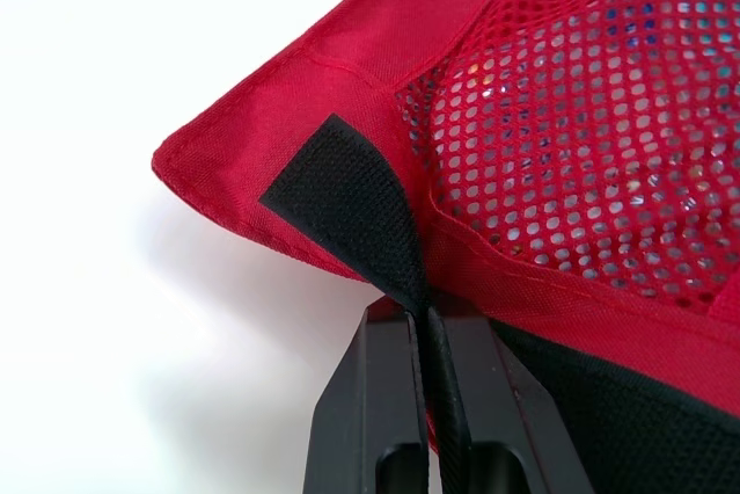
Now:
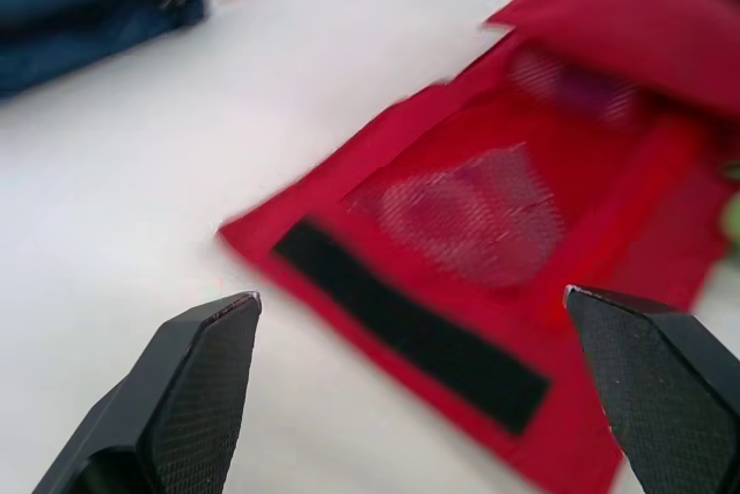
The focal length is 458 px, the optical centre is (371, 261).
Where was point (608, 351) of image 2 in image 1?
on the gripper
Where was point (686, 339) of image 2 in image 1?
on the gripper
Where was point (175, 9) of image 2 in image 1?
out of view
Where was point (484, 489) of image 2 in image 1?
out of view
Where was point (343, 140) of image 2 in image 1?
out of view
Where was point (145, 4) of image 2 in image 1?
out of view
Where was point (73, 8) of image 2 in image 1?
out of view
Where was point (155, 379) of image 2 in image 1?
on the gripper
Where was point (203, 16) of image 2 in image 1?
out of view
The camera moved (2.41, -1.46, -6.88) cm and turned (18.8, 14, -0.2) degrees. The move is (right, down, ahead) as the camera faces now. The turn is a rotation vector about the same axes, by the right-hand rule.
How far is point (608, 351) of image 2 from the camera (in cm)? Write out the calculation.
Match in image 1: it moves with the camera, so can't triangulate
Depth by eye: about 8.5 cm
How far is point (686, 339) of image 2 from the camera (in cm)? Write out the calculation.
Match in image 1: it moves with the camera, so can't triangulate
Depth by eye: about 6.8 cm
